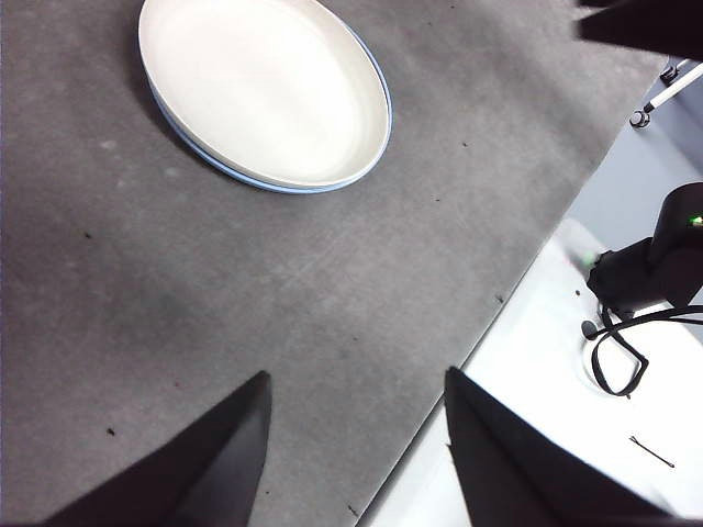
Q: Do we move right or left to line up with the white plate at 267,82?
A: Left
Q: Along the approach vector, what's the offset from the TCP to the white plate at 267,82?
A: Around 33.8 cm
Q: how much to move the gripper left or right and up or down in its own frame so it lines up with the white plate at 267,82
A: Left: 7.8 cm, then up: 6.7 cm
